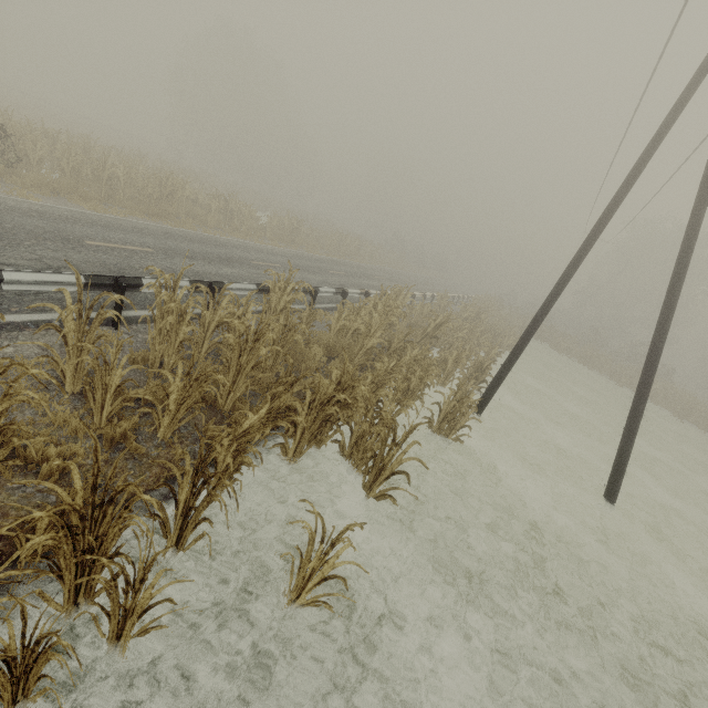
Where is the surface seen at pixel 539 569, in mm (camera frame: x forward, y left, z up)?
(6270, -3282, -3811)

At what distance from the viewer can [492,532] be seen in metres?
6.63

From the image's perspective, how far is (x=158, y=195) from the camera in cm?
1616

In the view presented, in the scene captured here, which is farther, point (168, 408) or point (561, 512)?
point (561, 512)

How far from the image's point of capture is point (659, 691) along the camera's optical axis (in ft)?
16.5

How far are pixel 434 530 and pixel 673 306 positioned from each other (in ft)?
24.2

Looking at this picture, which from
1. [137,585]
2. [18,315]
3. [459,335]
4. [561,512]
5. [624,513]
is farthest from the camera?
[459,335]

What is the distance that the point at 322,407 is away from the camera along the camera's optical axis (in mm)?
5746

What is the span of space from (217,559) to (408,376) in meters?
5.61

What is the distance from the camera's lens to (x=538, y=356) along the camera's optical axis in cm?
2897

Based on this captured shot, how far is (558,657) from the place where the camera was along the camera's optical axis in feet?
15.9

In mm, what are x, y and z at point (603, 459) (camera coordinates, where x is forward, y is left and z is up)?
(13102, -9233, -3910)

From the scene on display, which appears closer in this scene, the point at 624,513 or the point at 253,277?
the point at 624,513

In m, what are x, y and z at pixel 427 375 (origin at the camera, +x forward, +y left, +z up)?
(8.86, -1.84, -0.54)

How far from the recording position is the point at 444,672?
4.07 metres

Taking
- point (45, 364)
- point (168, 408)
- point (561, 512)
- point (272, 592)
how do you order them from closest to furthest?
point (272, 592)
point (168, 408)
point (45, 364)
point (561, 512)

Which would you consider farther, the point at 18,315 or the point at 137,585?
the point at 18,315

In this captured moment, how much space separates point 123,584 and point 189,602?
0.67 m

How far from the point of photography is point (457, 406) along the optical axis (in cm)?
775

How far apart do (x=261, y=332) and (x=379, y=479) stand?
2.81m
